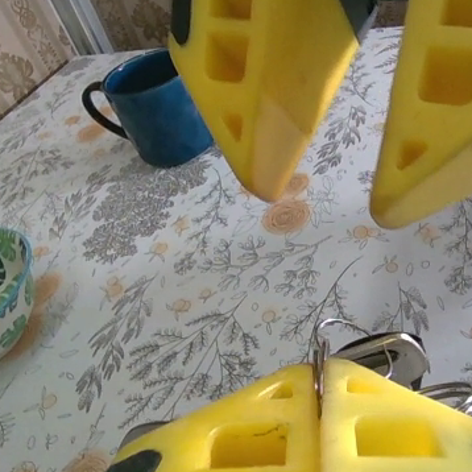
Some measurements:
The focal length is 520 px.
Q: Suppose two grippers wait at opposite side edges of the image. Which one, left or right, has the longer reach to the blue mug? Format: JSON
A: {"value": "right"}
Q: Which image direction, left or right, takes a centred tool away from the blue mug? Format: JSON
A: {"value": "right"}
